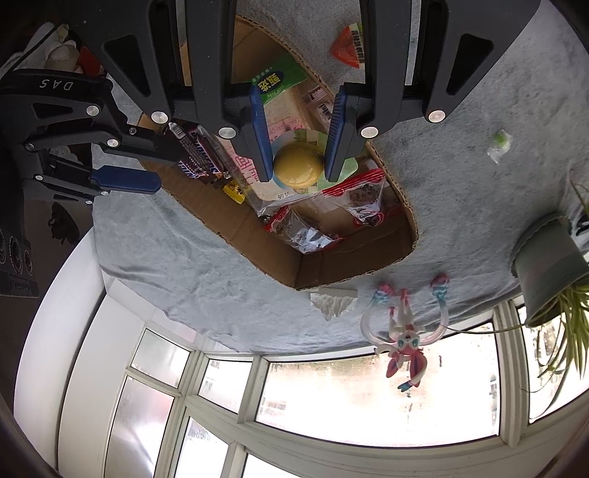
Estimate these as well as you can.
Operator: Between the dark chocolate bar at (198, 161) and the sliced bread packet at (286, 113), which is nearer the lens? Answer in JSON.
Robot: {"value": "sliced bread packet"}
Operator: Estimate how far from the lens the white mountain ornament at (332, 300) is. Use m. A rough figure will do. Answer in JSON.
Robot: {"value_m": 0.38}
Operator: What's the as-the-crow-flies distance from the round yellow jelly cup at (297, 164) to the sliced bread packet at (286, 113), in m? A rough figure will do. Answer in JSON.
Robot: {"value_m": 0.07}
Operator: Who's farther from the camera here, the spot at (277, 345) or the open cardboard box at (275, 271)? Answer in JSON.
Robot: {"value": "spot at (277, 345)"}
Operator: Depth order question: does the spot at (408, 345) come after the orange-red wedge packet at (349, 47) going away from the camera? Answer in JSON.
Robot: {"value": true}
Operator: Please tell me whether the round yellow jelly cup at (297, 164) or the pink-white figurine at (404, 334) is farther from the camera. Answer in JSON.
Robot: {"value": "pink-white figurine"}
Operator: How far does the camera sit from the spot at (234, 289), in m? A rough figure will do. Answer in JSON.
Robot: {"value_m": 0.46}
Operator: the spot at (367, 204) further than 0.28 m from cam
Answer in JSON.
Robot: {"value": false}
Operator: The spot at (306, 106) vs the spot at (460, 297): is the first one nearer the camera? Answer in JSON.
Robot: {"value": true}
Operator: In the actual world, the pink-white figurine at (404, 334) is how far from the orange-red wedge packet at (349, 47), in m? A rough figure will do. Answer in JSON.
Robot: {"value_m": 0.37}
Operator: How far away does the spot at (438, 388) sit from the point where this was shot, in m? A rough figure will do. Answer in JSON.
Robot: {"value_m": 0.35}
